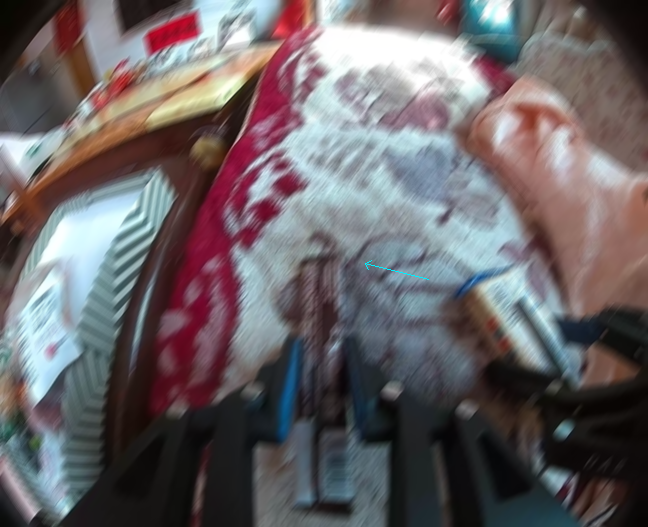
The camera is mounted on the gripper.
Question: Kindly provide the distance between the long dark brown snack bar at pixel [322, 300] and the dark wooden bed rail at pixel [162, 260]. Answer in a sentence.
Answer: They're about 13.2 centimetres apart.

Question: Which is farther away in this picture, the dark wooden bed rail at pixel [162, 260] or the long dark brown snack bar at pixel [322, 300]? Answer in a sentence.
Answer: The dark wooden bed rail, it's more distant.

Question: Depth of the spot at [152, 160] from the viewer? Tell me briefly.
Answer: Approximately 42.7 centimetres.

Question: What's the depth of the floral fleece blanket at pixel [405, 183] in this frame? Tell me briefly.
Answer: Approximately 20.3 centimetres.

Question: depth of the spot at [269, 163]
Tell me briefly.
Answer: Somewhere near 22.3 centimetres.

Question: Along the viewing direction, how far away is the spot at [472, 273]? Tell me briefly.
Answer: About 15.6 centimetres from the camera.

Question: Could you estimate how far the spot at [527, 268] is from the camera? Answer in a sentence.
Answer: The spot at [527, 268] sits about 16.9 centimetres away.

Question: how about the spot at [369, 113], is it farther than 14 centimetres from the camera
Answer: yes

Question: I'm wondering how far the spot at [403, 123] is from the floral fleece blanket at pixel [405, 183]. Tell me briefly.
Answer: Estimated: 16.5 centimetres.

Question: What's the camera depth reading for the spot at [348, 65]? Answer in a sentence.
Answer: The spot at [348, 65] sits about 26.6 centimetres away.

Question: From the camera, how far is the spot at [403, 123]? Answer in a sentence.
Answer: The depth is 28.9 centimetres.

